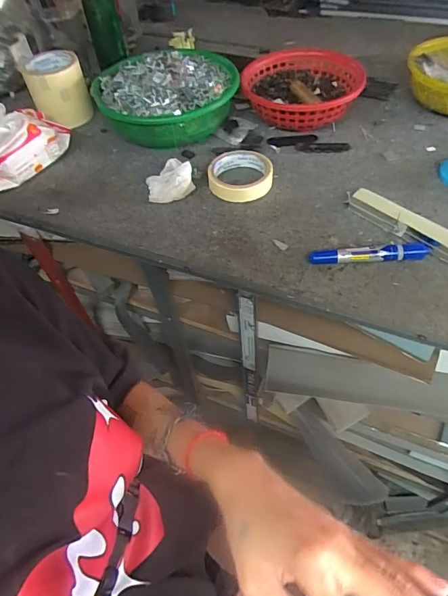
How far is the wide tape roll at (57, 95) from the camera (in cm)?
68.5
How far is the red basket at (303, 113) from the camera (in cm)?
69.3
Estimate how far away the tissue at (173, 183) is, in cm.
59.3
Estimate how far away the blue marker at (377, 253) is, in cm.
50.0
